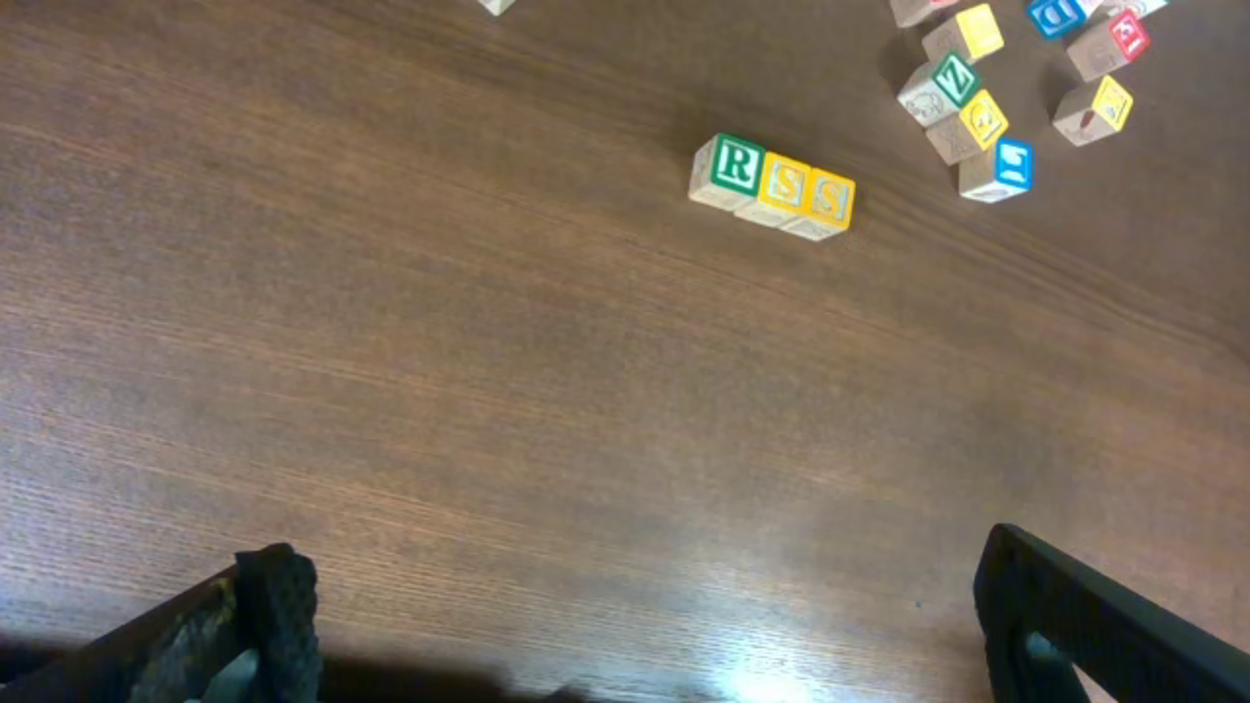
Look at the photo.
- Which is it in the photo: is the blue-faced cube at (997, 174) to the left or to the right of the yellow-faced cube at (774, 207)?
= right
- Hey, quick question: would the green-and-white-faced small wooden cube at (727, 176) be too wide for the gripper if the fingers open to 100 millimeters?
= no
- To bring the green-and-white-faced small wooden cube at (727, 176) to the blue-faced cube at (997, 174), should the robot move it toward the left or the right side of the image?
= right
